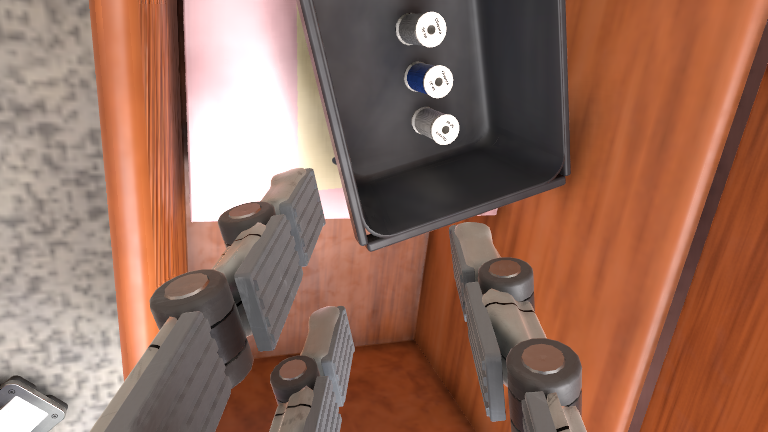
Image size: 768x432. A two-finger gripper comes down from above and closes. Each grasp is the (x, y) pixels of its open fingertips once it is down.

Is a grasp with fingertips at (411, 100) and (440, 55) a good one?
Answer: Yes

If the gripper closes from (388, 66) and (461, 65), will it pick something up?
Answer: Yes

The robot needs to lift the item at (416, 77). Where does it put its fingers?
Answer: [[418, 103], [432, 51]]

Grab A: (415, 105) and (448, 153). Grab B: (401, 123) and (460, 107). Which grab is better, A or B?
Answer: B

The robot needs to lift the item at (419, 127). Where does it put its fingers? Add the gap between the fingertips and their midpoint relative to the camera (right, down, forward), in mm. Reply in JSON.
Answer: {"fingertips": [[409, 138], [457, 116]], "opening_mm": 55, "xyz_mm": [50, -88, 487]}

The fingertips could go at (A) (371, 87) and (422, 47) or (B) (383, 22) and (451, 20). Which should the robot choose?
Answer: B

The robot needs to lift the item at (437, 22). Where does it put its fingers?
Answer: [[391, 48], [442, 7]]

